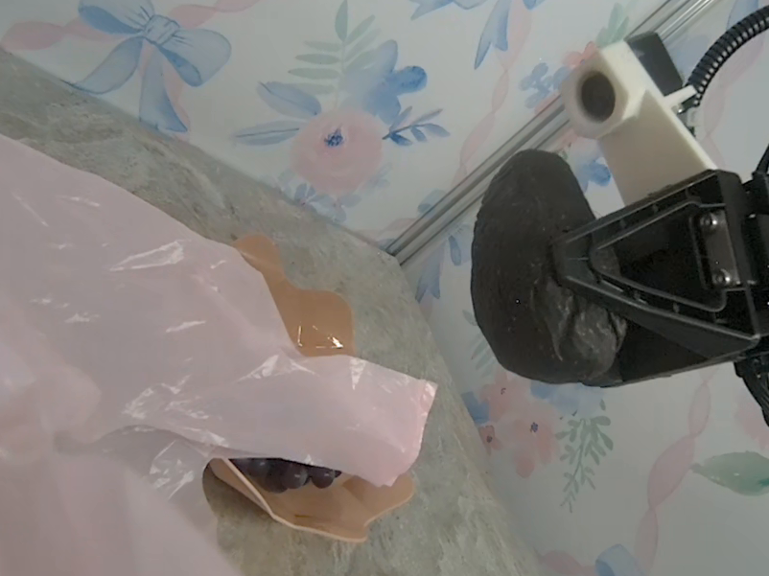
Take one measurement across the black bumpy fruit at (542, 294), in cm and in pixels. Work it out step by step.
Real size ≈ 8.5 cm
Opposite edges: (504, 164), (568, 382)
Apparent size = √((568 − 504)² + (382 − 164)²) = 227 px
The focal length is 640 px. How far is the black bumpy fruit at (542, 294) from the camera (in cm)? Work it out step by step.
Distance from the camera = focal length × real size / apparent size = 640 × 8.5 / 227 = 24.0 cm
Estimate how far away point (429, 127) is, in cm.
87.5
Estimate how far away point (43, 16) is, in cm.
55.4
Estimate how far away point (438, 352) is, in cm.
92.7
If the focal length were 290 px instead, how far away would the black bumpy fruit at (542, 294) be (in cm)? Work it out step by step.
Distance from the camera = focal length × real size / apparent size = 290 × 8.5 / 227 = 10.9 cm
